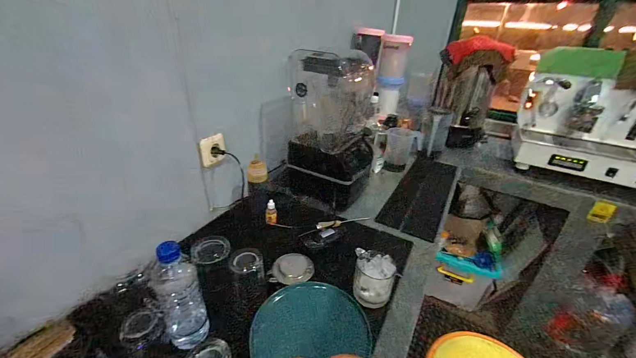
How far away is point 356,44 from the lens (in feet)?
4.33

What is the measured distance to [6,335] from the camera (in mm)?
479

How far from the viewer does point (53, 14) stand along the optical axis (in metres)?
0.48

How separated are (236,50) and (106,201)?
545 mm

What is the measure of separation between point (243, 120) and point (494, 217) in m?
1.66

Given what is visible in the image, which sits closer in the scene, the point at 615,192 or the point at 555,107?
the point at 615,192

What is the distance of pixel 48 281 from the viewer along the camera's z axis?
0.54 meters

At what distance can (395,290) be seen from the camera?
0.65 metres

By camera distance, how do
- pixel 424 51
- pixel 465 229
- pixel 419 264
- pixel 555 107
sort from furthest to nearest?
pixel 424 51, pixel 465 229, pixel 555 107, pixel 419 264

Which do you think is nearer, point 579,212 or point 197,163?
point 197,163

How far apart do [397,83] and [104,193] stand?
1.22 m

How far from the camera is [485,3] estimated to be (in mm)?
1691

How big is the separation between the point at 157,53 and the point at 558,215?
5.680 feet

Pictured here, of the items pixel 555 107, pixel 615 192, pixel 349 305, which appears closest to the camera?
pixel 349 305

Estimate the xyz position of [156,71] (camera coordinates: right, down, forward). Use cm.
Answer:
(-37.1, -24.6, 63.5)

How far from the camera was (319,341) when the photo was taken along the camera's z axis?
491 millimetres

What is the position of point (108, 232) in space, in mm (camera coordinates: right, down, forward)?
(-490, 125, 647)

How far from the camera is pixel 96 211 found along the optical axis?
0.62 meters

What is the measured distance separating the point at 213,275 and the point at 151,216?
261 millimetres

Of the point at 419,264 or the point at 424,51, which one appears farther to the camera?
the point at 424,51

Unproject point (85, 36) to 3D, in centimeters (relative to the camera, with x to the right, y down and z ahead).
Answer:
(-44.2, -27.1, 52.5)

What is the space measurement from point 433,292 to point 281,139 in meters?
1.46

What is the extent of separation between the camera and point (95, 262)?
62.3 centimetres
